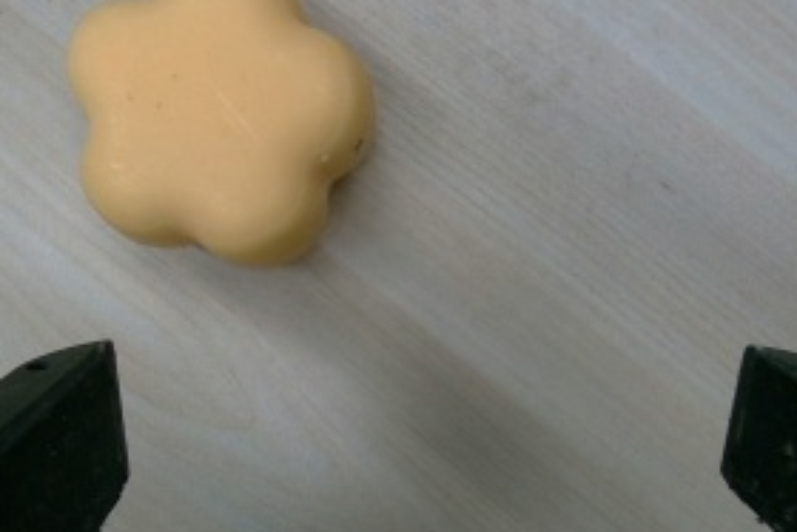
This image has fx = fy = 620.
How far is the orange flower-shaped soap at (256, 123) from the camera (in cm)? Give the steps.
Physical size ≈ 5.6 cm
Opposite edges: (92, 123), (371, 123)
Size in the image = 371 − 92 = 279 px
Distance from the camera = focal length × physical size ÷ size in the image = 620 × 5.6 ÷ 279 = 12.4 cm
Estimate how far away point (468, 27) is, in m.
0.15
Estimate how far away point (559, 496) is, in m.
0.15
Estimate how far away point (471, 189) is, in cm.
15.1
